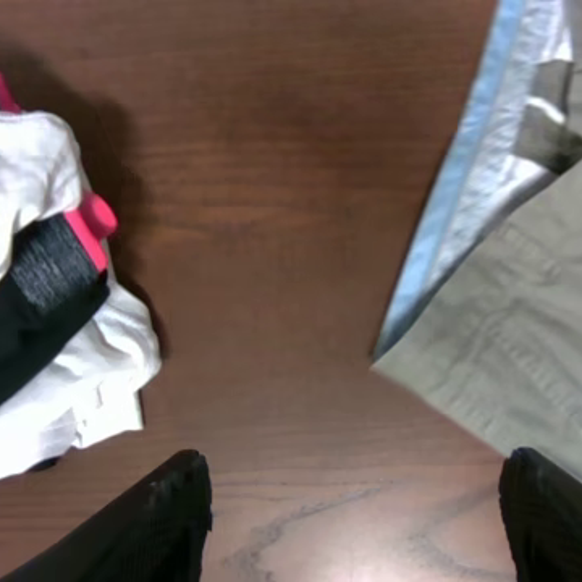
How far are the pincers' tips from the cloth at column 71, row 409 (inches)? Reply in plain English.
=> About 10.8 inches straight-line.
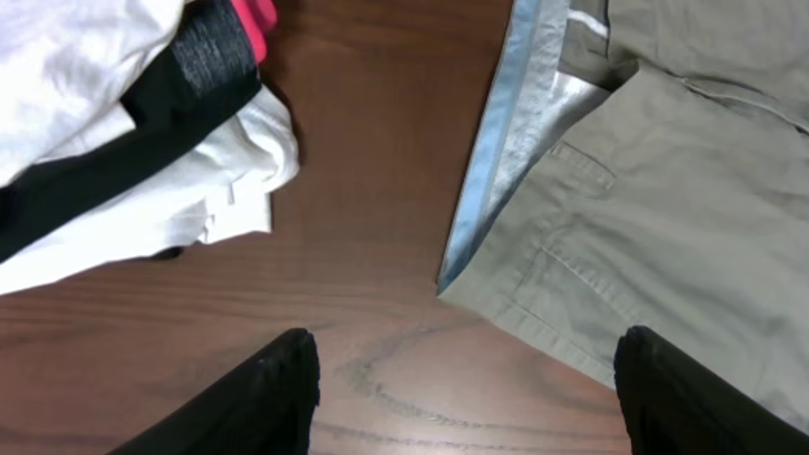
How far are the pincers' tips from the cloth at column 195, row 85 (inches)? Reply in plain English.
=> About 9.2 inches straight-line.
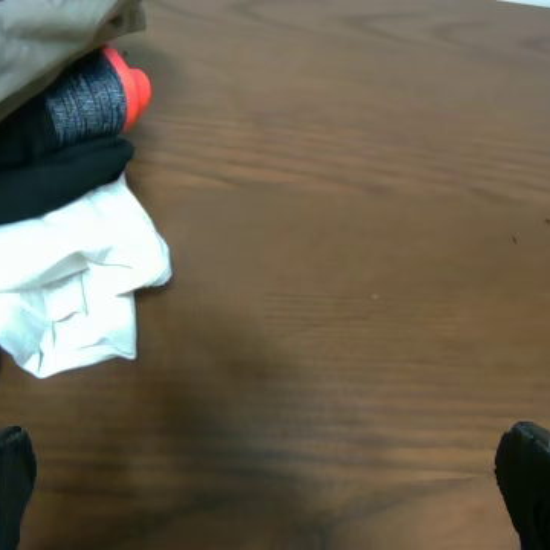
How far are the pincers' tips from the white garment at column 25, row 283 (inches)? Reply in plain English.
=> About 5.5 inches straight-line.
